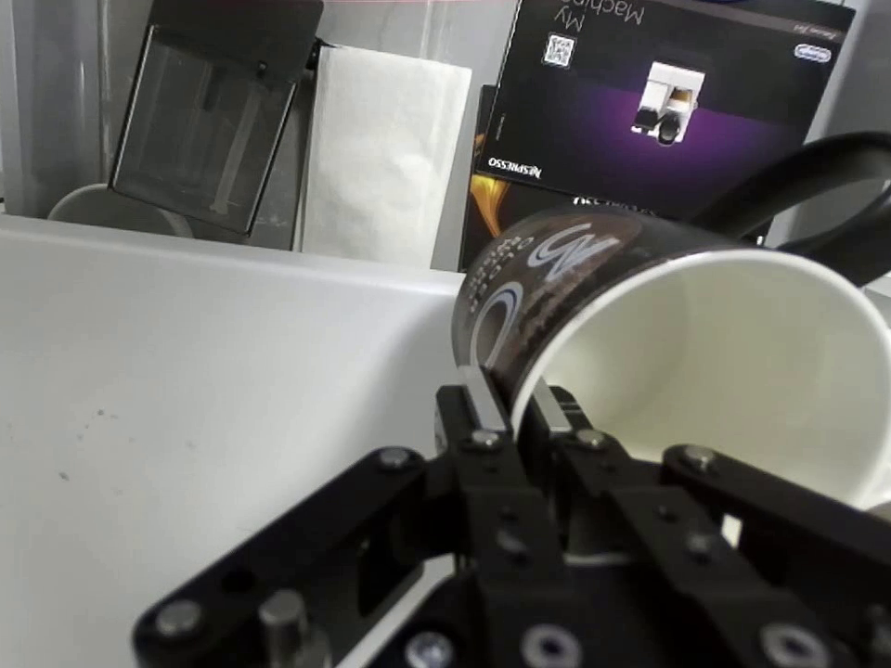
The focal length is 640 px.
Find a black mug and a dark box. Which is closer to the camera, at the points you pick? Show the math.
Black mug: at (713, 340), depth ≈ 20.7 cm
Dark box: at (659, 96), depth ≈ 42.7 cm
Compare the depths: 20.7 < 42.7
Answer: black mug
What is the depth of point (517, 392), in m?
0.154
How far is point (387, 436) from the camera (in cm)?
29.5
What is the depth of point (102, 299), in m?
0.276
